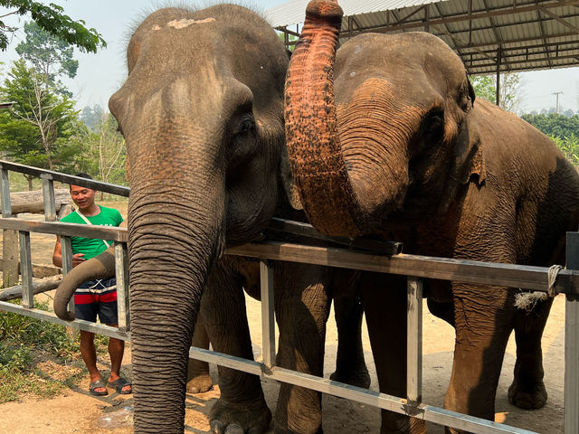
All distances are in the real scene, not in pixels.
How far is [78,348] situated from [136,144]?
3.73 metres

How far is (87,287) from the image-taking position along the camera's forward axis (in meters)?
4.55

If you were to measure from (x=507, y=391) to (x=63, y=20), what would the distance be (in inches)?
366

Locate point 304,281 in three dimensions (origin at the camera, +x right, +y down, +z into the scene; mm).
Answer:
(78, 338, 3049)

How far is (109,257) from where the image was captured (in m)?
3.21

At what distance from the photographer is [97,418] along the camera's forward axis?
4020 mm

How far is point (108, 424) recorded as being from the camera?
3904 mm

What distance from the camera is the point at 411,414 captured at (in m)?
2.04

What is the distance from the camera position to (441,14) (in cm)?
1103

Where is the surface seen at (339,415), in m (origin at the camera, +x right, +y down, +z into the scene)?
(0.37, 1.45, 4.26)

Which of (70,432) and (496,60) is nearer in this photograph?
(70,432)

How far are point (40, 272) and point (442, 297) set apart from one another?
6419 mm

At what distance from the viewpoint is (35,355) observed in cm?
512

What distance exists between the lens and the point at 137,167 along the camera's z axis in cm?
215

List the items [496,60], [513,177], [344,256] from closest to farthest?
[344,256]
[513,177]
[496,60]

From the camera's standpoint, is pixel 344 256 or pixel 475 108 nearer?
pixel 344 256

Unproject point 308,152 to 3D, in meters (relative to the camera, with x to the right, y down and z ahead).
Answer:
(0.06, -0.20, 1.82)

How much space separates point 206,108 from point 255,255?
2.21 feet

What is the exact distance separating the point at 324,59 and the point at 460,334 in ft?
5.91

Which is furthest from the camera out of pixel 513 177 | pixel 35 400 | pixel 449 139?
pixel 35 400

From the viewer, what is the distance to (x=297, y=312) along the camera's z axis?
10.0 ft

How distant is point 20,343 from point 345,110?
4.10 meters
